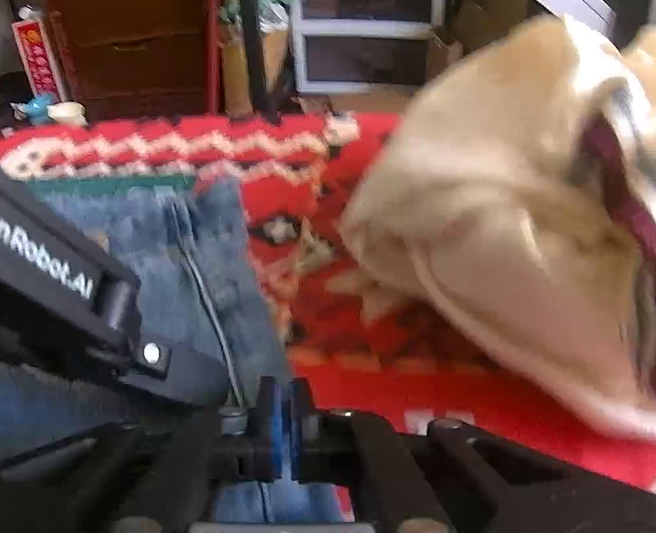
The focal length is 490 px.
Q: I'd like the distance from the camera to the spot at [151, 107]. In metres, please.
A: 1.403 metres
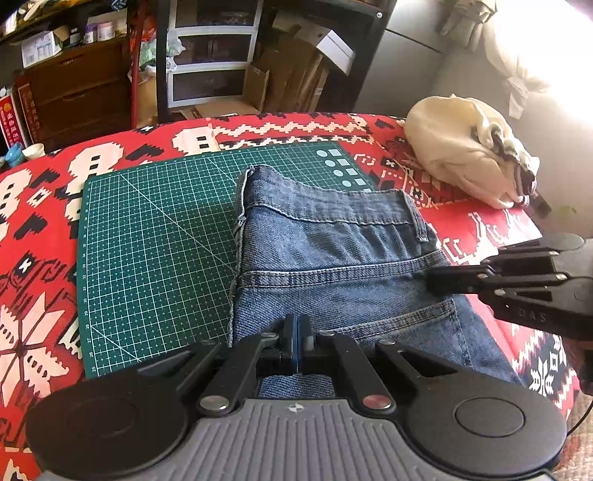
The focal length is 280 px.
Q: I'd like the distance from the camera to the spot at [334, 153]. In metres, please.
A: 0.320 metres
